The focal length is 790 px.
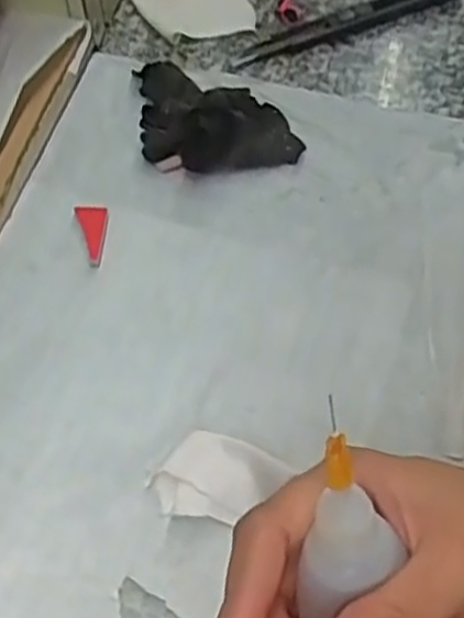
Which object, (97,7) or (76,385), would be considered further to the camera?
(97,7)

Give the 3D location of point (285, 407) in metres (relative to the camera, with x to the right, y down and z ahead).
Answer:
(0.023, 0.043, 0.339)

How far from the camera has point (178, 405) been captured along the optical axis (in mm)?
337

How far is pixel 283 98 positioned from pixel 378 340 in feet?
0.513

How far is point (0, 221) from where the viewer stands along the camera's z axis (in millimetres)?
388

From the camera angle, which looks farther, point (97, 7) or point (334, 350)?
point (97, 7)

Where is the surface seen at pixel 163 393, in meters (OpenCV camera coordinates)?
(-0.030, 0.037, 0.340)

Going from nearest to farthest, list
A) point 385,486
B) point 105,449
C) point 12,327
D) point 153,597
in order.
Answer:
point 385,486 → point 153,597 → point 105,449 → point 12,327

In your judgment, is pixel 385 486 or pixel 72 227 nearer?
pixel 385 486

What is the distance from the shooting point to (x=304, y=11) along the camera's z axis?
19.13 inches

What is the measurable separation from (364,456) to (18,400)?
17.2 cm

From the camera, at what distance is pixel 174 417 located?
1.093 feet

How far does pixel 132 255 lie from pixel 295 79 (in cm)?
14.9

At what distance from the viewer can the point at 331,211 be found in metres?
0.402

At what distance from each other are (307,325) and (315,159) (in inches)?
4.07

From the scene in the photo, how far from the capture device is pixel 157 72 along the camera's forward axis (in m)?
0.433

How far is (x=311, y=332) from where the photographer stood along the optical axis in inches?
14.20

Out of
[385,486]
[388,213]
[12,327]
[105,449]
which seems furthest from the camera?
[388,213]

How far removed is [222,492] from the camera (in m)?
0.307

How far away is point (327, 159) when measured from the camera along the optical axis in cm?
42.1

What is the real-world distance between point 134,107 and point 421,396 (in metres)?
0.220

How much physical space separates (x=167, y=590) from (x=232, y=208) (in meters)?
0.193

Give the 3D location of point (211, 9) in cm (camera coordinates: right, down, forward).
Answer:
(-1.2, -17.9, 48.5)
